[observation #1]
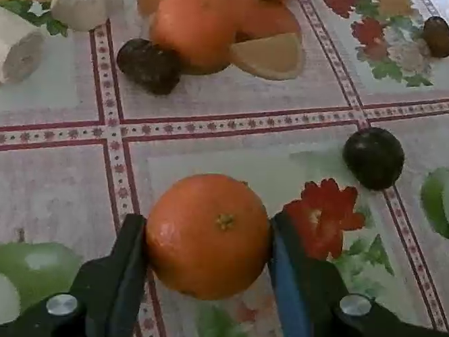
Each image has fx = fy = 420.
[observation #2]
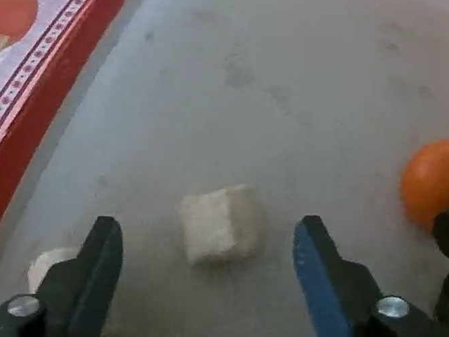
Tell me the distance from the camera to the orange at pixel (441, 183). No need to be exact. About 14 centimetres.
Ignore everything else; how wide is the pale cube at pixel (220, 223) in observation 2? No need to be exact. About 3 centimetres.
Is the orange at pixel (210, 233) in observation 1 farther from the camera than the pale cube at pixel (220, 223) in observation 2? No.
